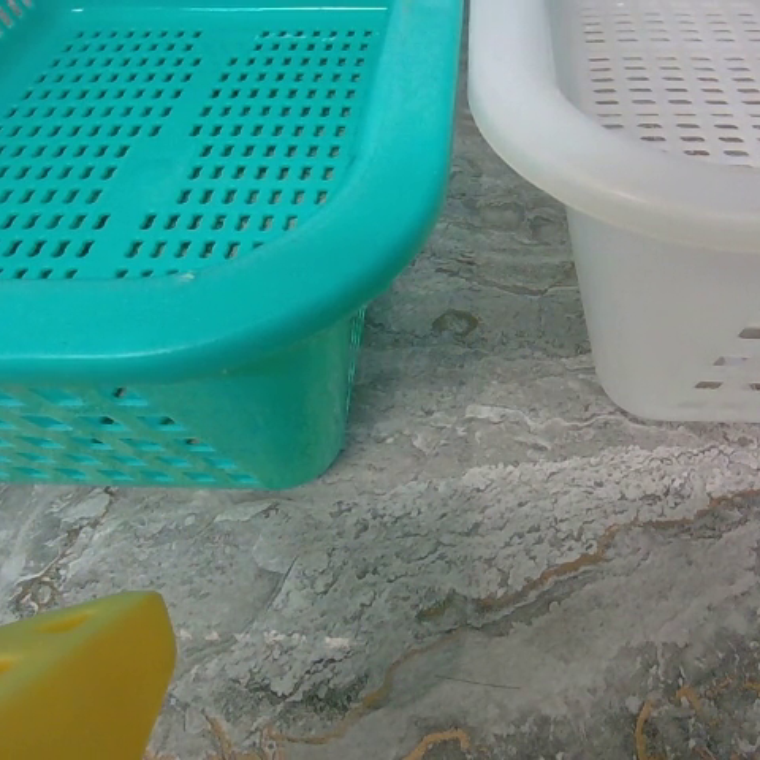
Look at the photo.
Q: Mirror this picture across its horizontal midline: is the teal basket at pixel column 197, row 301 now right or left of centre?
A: Left.
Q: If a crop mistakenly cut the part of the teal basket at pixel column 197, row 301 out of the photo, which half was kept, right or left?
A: Right.
